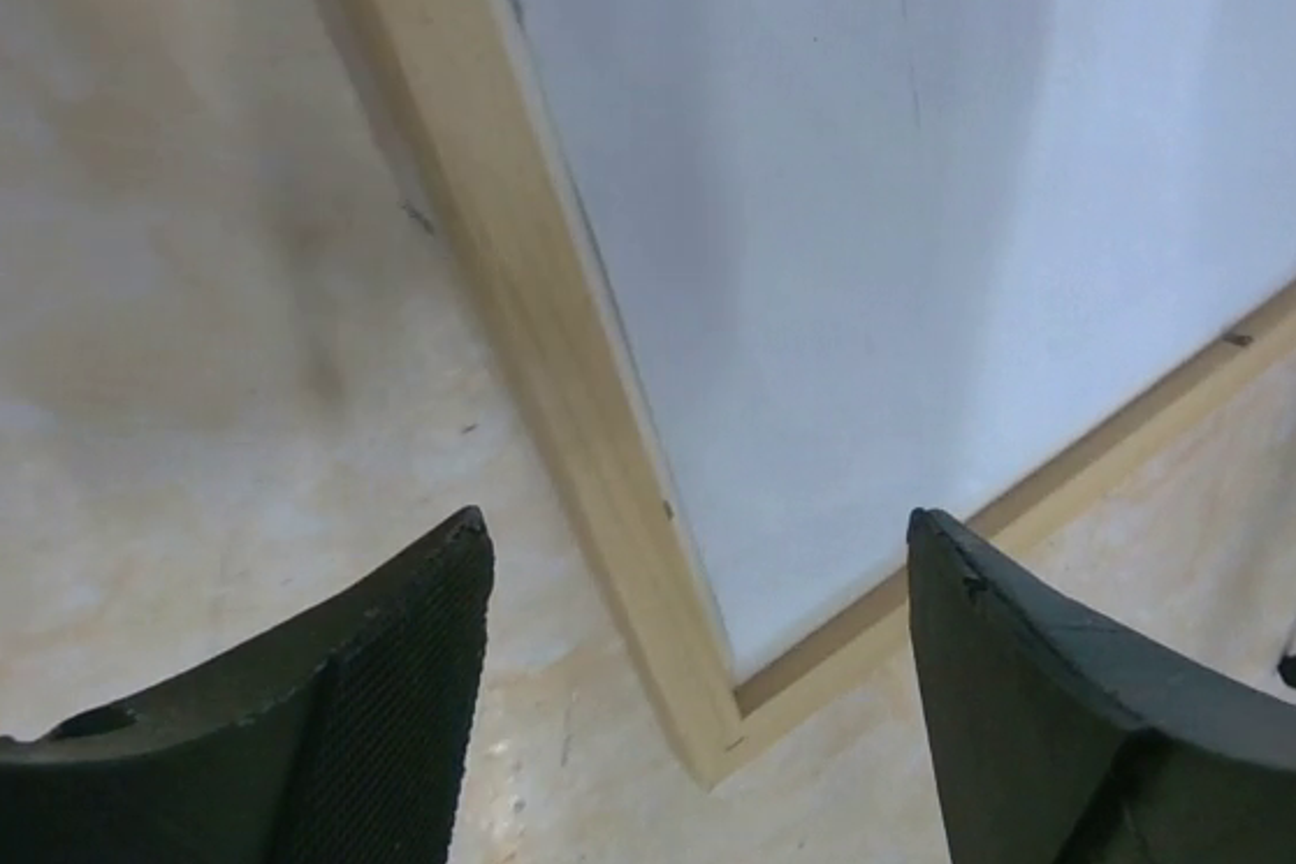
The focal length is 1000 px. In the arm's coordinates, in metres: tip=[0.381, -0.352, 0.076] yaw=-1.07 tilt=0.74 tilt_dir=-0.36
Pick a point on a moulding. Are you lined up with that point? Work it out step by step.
Moulding: at (513, 290)
Where the gripper would land if lowered vertically: (556, 426)
Offset right in the image ≈ -0.008 m
Offset up in the image ≈ 0.029 m
Image right, in the arm's axes = (cos(yaw), sin(yaw)) = (cos(-1.07), sin(-1.07)) = (0.480, -0.877)
Image up, in the arm's axes = (-sin(yaw), cos(yaw)) = (0.877, 0.480)
Move = offset right * image right + offset up * image up = -0.008 * (0.480, -0.877) + 0.029 * (0.877, 0.480) = (0.022, 0.021) m
Goal = tip + move = (0.381, -0.352) + (0.022, 0.021) = (0.403, -0.331) m
Distance to move = sqrt(0.022^2 + 0.021^2) = 0.030 m
Lined up (within 0.02 m)? 0.030 >= 0.02, so no
